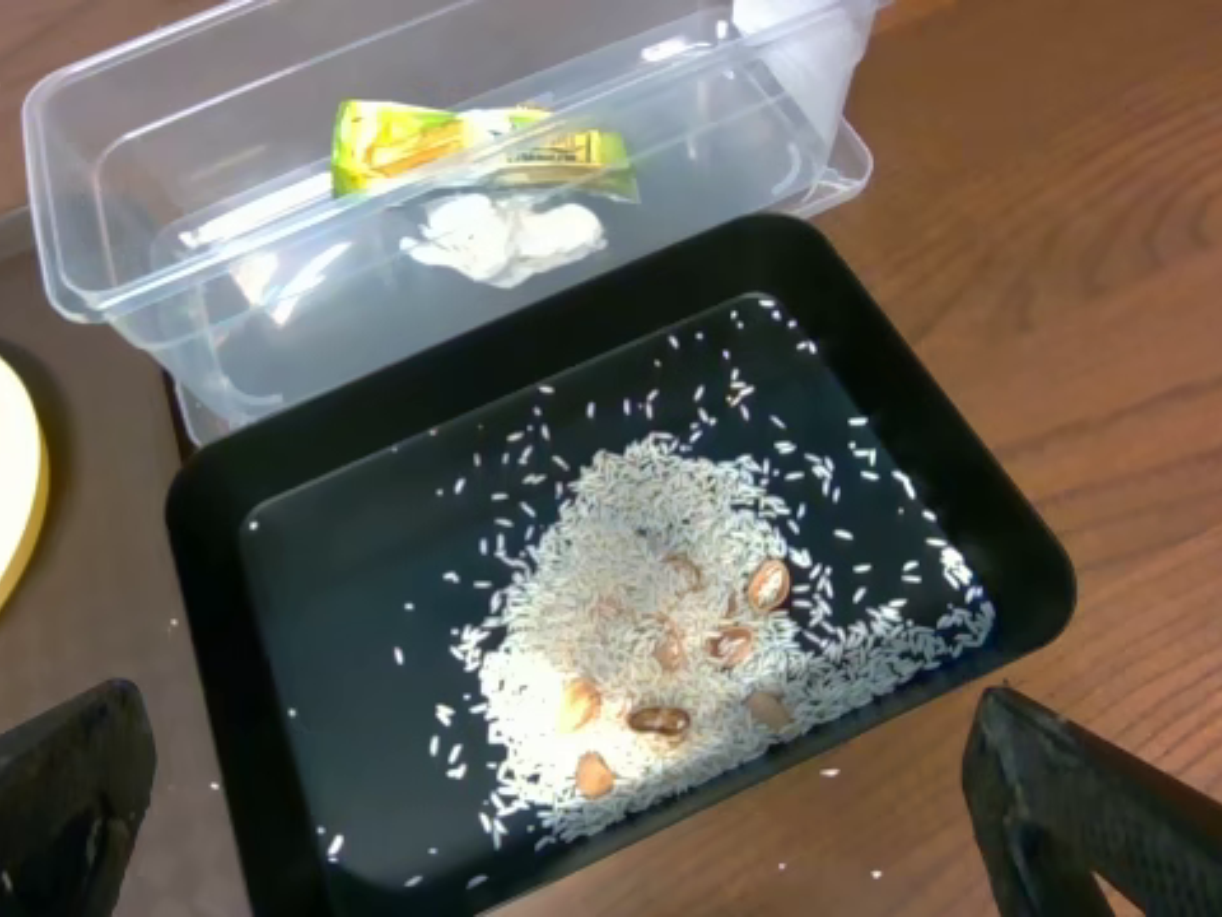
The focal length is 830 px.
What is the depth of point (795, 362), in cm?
33.2
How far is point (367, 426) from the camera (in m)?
0.331
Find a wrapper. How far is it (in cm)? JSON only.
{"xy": [477, 149], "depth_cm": 27.6}
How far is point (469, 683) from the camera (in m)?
0.294
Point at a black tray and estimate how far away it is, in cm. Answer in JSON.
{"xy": [288, 587], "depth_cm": 32.0}
